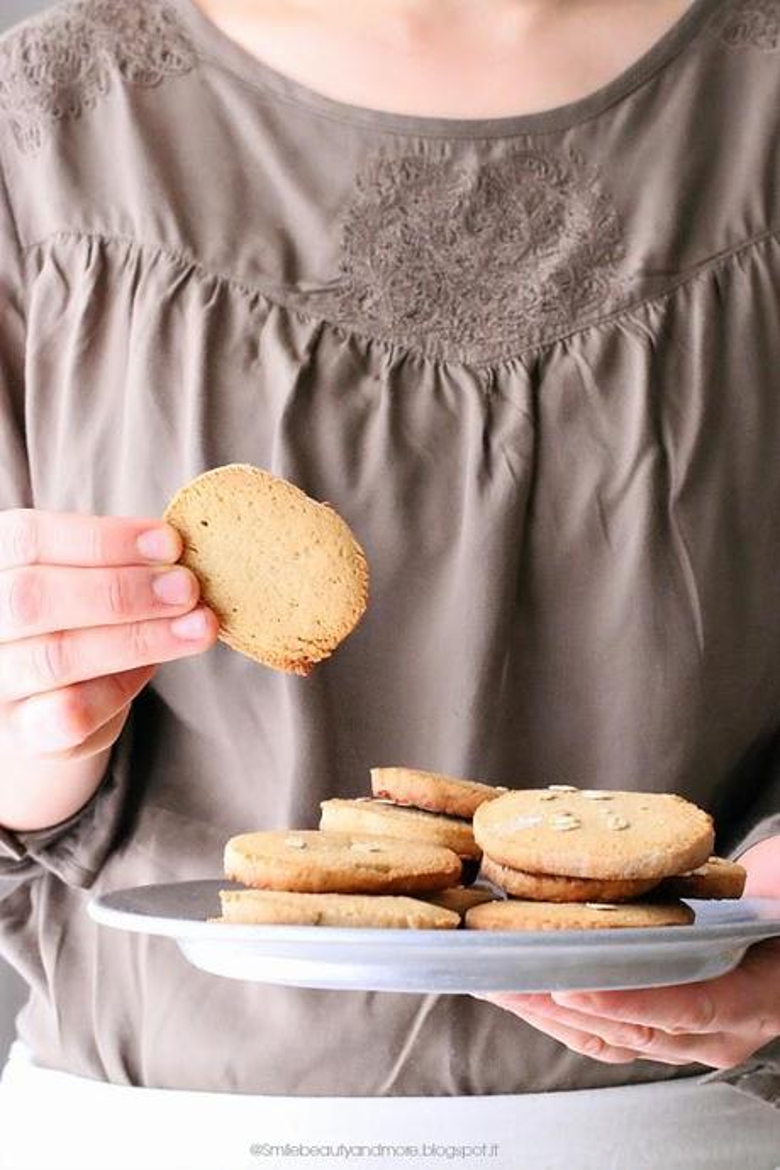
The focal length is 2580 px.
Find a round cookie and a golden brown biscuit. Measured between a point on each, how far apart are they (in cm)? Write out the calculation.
Round cookie: pixel (594, 833), depth: about 80.3 cm
Golden brown biscuit: pixel (333, 909), depth: about 75.6 cm
Difference in the image plane: about 8.2 cm
Depth difference = 80.3 - 75.6 = 4.7 cm
Total distance = sqrt(difference in the image plane^2 + depth difference^2) = sqrt(8.2^2 + 4.7^2) = 9.5 cm
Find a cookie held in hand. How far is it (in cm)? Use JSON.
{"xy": [270, 565], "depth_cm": 86.6}
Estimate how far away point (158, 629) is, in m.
0.814
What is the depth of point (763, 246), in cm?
105.0
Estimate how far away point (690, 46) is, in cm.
107.1
